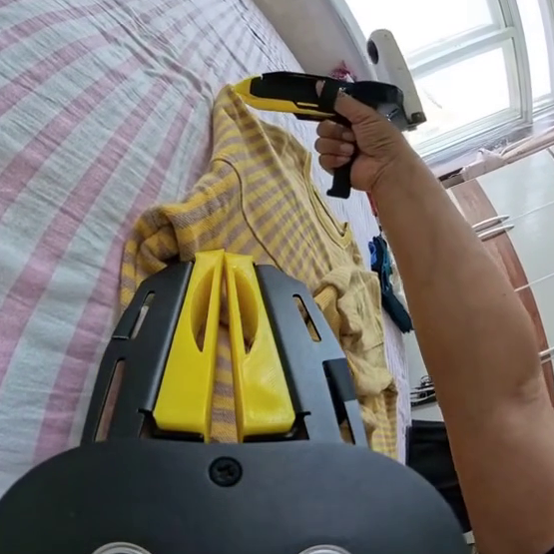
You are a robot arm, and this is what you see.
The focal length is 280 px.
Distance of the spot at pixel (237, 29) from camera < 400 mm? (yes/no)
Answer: No
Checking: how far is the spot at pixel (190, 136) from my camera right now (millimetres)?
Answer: 233 mm
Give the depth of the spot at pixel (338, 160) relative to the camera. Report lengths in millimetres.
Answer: 274 mm
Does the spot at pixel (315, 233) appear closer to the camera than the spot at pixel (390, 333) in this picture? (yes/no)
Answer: Yes
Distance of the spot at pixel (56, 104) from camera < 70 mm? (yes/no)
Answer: No
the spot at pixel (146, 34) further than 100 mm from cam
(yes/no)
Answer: Yes
